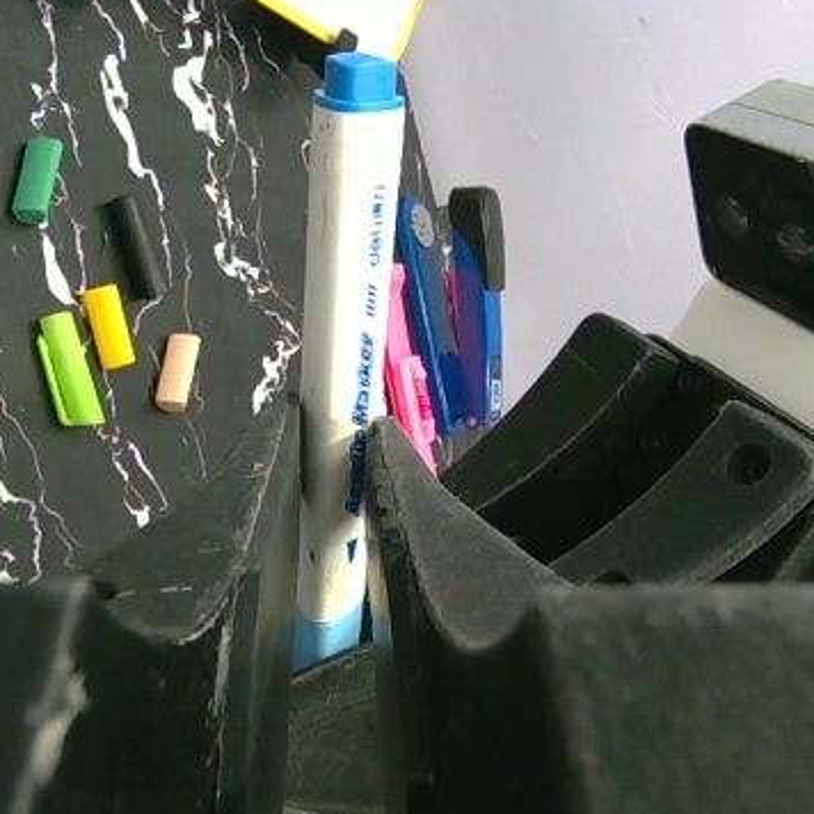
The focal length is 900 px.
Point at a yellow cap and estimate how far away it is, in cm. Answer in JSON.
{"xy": [101, 300], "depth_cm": 33.0}
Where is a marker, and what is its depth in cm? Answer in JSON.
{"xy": [355, 133], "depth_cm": 12.2}
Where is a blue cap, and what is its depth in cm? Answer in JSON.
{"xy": [362, 78], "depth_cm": 12.0}
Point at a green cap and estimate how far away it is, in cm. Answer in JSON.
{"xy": [42, 152], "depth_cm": 31.9}
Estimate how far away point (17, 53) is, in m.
0.330
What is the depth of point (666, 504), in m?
0.157
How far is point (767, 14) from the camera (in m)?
0.548
